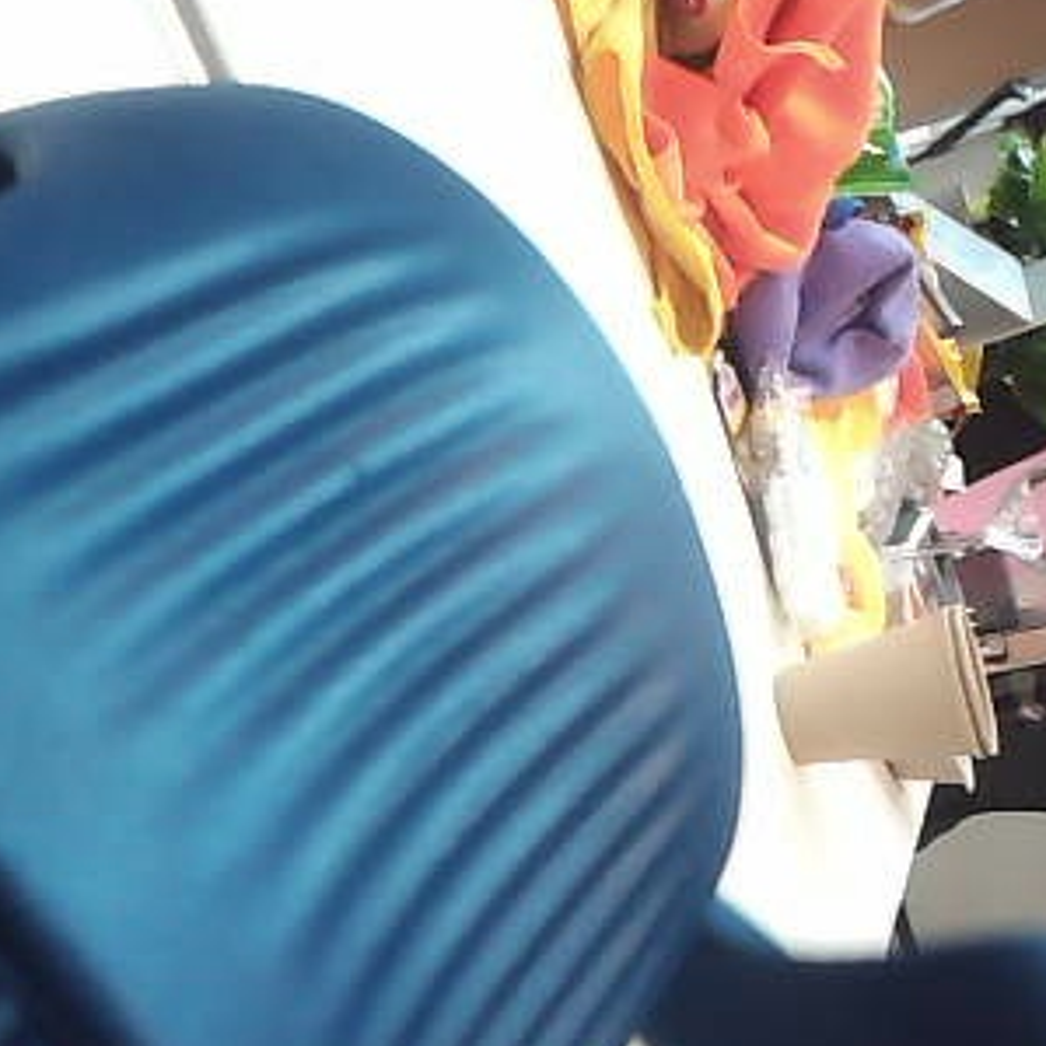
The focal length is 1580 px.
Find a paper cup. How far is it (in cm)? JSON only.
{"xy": [900, 694], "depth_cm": 79.8}
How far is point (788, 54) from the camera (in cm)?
78.5
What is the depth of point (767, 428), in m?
0.908
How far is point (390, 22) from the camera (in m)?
0.510
